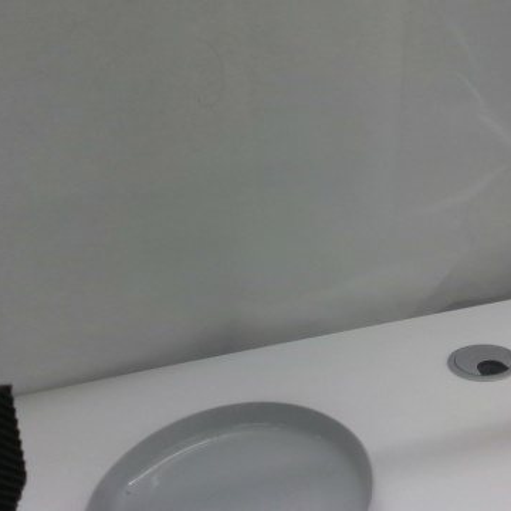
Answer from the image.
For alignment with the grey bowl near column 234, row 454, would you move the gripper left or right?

left

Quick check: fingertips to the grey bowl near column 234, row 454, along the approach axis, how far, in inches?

11.5 inches

